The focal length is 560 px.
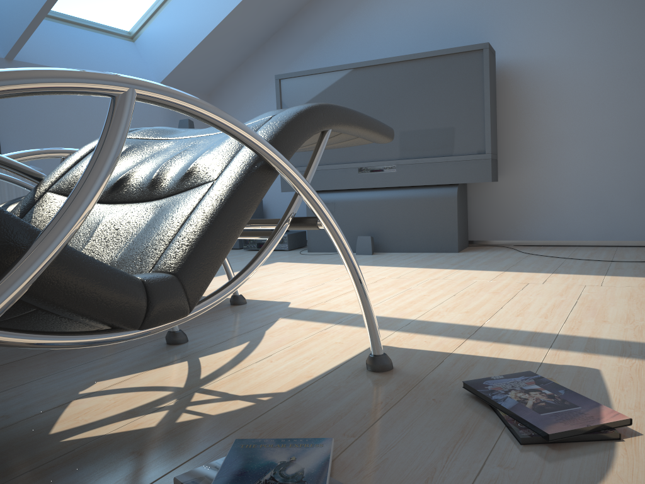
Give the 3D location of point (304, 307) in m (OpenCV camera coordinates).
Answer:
(-0.08, 0.28, 2.39)

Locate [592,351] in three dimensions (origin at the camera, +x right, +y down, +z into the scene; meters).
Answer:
(0.77, 0.31, 1.59)

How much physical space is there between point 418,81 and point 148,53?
8.29 ft

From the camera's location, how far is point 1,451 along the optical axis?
114 cm

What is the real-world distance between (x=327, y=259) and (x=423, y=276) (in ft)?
3.48

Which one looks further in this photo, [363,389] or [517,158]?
[517,158]

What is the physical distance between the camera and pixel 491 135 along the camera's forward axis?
154 inches

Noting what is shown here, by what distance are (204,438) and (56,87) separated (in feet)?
2.49

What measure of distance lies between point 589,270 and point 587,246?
115cm

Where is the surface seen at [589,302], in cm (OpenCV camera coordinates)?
(106, 24, 222)

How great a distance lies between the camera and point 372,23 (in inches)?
183

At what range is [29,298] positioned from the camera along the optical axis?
748mm

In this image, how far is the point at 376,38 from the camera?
4652 millimetres

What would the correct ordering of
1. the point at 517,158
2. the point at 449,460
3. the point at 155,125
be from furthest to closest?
the point at 155,125, the point at 517,158, the point at 449,460

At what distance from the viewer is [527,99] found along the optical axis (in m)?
4.11

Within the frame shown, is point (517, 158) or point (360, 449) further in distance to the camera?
point (517, 158)

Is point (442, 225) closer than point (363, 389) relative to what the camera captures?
No

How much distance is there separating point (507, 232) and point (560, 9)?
5.33ft

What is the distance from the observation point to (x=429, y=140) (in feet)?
13.4

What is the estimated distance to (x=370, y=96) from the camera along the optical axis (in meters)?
4.23

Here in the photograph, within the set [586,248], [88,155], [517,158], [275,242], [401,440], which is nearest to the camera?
[401,440]

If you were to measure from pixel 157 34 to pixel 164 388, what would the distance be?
4266 millimetres

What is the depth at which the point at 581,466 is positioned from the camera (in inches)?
38.0
